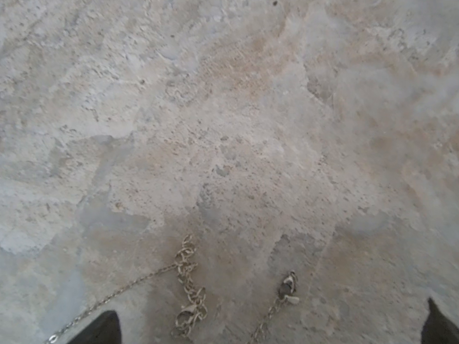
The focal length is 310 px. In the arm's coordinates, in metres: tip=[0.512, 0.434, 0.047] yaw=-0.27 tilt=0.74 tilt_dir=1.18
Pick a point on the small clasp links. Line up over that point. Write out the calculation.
Small clasp links: at (190, 296)
Spot straight below the gripper: (262, 310)
Gap right in the image ≈ -0.027 m
Gap up in the image ≈ 0.005 m
Image right, in the arm's axes = (cos(yaw), sin(yaw)) = (cos(-0.27), sin(-0.27)) = (0.964, -0.267)
Image up, in the arm's axes = (-sin(yaw), cos(yaw)) = (0.267, 0.964)
Move = gap right * image right + gap up * image up = -0.027 * (0.964, -0.267) + 0.005 * (0.267, 0.964) = (-0.025, 0.012) m
Goal = tip + move = (0.512, 0.434) + (-0.025, 0.012) = (0.487, 0.446) m
Length of the move = sqrt((-0.025)^2 + 0.012^2) = 0.028 m
Lined up before moving (within 0.02 m)? 0.028 >= 0.02, so no
